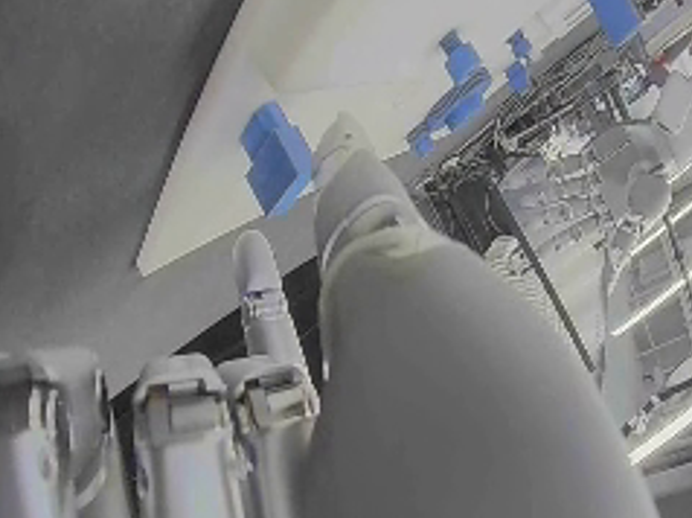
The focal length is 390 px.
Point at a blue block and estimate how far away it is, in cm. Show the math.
Location: (280, 161)
Edge pixels: (252, 169), (304, 143)
Size in pixels = sqrt((304 - 252)**2 + (169 - 143)**2) = 58 px
True size ~ 2.0 cm
Depth = focal length * true size / size in pixels = 390 * 2.0 / 58 = 13.4 cm
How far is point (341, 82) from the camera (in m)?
0.118
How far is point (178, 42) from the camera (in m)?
0.084
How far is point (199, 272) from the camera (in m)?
0.260
